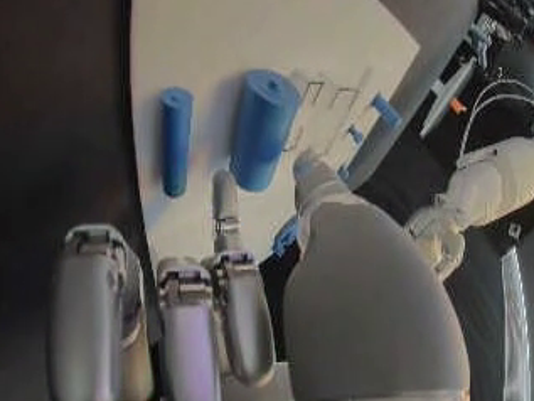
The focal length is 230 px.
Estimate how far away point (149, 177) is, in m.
0.118
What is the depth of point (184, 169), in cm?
11.1
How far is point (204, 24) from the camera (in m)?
0.081
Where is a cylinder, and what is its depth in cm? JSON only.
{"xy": [268, 105], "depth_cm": 10.9}
